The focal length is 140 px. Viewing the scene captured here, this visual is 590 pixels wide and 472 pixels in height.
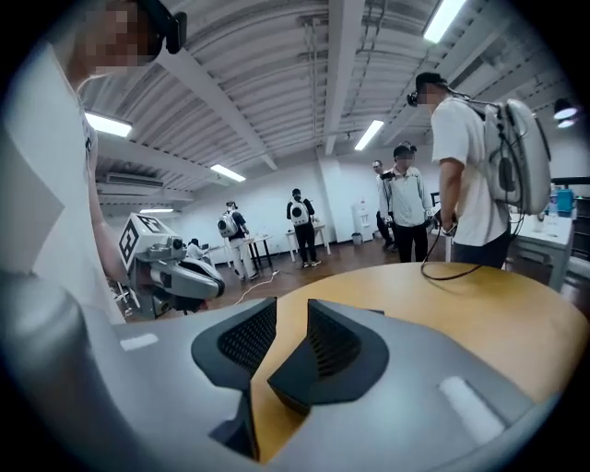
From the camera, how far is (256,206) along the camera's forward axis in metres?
4.003

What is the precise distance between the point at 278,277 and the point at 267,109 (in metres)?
3.047

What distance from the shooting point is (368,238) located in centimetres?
330.0

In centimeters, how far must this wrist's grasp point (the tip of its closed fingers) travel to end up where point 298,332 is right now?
35.9

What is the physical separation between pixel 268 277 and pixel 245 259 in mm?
620

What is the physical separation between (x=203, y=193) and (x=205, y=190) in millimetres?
118

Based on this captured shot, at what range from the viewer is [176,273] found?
14.3 cm

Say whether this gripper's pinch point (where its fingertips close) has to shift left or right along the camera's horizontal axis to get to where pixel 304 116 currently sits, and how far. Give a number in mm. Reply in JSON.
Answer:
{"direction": "right", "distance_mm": 213}

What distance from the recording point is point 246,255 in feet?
9.370

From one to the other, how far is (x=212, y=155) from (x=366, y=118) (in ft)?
11.524

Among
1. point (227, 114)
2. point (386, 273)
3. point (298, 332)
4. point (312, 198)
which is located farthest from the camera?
point (312, 198)

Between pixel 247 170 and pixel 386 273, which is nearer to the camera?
pixel 386 273

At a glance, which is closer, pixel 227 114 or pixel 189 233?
pixel 227 114

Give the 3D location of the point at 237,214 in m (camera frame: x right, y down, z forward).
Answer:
(-1.144, -0.354, 2.677)

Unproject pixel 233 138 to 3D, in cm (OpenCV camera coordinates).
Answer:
(-121.7, -188.2, 236.6)

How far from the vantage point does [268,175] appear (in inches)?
151.68

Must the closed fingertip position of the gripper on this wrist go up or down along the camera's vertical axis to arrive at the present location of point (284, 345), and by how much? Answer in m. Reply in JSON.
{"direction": "down", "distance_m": 0.267}

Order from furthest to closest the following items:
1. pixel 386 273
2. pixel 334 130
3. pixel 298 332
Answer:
pixel 334 130
pixel 386 273
pixel 298 332

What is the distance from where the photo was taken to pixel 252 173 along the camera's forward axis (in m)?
3.888

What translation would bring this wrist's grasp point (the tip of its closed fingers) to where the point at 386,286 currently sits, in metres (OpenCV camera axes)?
(0.352, 0.150, 0.334)

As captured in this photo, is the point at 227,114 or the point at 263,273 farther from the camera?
the point at 263,273

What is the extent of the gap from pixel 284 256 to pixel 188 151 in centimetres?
347.7

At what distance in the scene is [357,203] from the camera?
351.5 centimetres

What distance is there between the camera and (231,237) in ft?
9.008

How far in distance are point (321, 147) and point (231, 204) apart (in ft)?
9.227

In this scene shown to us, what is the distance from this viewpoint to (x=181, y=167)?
2289mm

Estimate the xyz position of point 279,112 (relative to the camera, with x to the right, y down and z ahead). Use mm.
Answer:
(-252, -2108, 2007)
